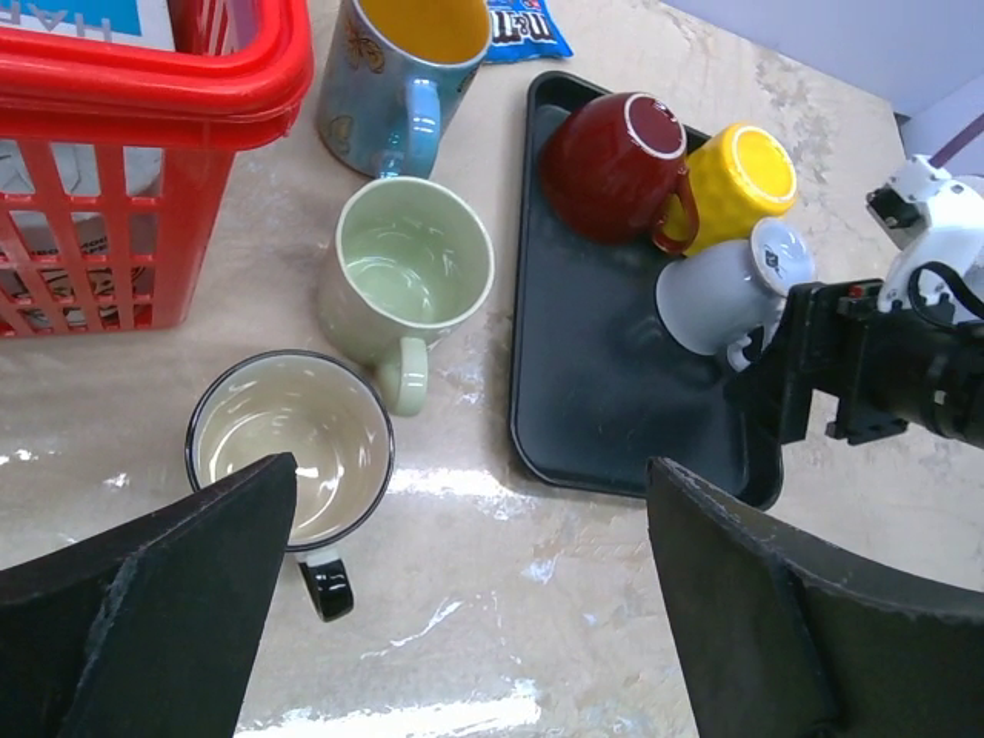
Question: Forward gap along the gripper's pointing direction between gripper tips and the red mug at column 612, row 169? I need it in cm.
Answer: The red mug at column 612, row 169: 31.8 centimeters.

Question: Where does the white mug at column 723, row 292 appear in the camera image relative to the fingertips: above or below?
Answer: In the camera image, the white mug at column 723, row 292 is above the fingertips.

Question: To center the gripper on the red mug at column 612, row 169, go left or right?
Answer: I'd say right.

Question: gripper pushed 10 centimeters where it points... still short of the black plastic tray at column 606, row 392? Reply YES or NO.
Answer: YES

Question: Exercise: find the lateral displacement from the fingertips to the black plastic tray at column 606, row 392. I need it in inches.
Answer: 3.5 inches right or so.

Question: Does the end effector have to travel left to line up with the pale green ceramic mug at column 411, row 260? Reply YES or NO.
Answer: YES

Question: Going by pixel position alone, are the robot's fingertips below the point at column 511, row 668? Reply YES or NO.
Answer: NO.

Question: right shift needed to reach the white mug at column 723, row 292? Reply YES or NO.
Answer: YES

